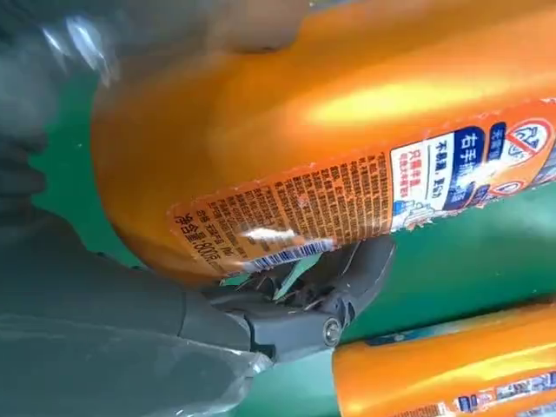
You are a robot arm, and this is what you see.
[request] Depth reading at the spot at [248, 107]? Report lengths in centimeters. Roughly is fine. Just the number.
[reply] 9
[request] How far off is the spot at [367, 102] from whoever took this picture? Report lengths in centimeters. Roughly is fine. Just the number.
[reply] 9
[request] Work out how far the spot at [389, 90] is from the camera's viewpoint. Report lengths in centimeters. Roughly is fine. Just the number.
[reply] 9
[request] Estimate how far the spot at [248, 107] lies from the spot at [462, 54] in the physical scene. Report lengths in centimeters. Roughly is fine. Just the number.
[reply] 5
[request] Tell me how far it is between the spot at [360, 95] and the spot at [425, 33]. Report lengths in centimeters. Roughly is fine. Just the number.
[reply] 2
